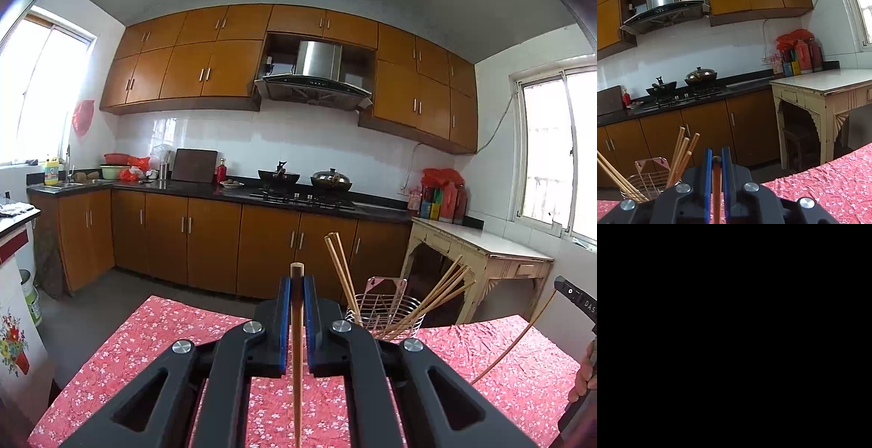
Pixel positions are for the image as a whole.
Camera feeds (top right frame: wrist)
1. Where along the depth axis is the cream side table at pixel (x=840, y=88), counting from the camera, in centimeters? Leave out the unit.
66.8
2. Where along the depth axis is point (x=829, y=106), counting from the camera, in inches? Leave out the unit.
27.1
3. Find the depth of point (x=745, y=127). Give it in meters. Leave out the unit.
1.482
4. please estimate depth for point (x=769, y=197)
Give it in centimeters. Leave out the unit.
7.2
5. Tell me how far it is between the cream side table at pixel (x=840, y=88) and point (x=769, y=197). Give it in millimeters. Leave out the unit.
752
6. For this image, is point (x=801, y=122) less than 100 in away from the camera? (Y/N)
Y
